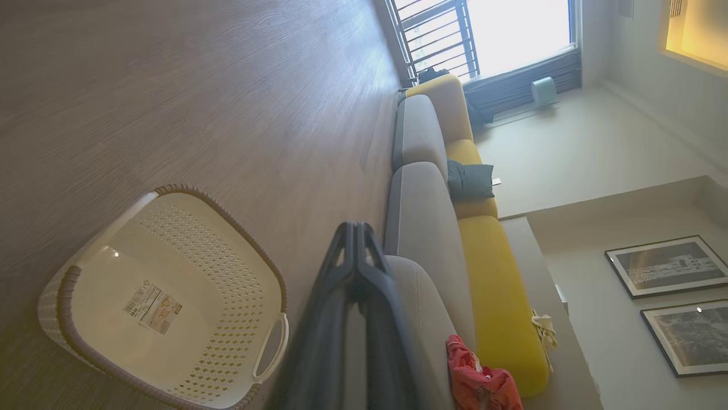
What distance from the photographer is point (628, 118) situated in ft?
8.506

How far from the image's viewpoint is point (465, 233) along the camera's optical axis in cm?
194.6

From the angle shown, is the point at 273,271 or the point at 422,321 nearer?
the point at 273,271

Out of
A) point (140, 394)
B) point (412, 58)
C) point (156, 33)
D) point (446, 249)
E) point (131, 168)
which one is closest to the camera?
point (140, 394)

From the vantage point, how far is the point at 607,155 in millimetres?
2401

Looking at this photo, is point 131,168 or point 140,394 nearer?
point 140,394

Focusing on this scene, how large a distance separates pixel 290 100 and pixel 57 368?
0.872m

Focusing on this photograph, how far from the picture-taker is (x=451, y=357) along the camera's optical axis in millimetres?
630

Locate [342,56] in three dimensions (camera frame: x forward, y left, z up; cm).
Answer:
(161.9, 11.2, 81.8)

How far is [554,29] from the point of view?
3.064 metres

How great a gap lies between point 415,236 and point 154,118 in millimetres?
1123

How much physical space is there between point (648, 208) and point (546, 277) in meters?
1.185

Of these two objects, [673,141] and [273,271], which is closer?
[273,271]

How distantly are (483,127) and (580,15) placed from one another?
4.846 feet

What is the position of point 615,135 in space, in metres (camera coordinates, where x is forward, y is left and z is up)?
(2.516, -2.359, 0.575)

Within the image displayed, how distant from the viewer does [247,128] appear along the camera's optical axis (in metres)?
0.750

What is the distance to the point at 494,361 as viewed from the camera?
1271mm

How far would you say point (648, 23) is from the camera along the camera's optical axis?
2.262 metres

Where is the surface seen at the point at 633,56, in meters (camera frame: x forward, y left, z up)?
(2.591, -2.664, 1.383)

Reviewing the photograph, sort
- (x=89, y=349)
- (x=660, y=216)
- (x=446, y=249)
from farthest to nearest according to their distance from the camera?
(x=660, y=216) → (x=446, y=249) → (x=89, y=349)

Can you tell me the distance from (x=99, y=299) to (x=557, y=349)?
190.7 cm

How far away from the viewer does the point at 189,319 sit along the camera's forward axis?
480 millimetres

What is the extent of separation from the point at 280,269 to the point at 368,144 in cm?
109.1
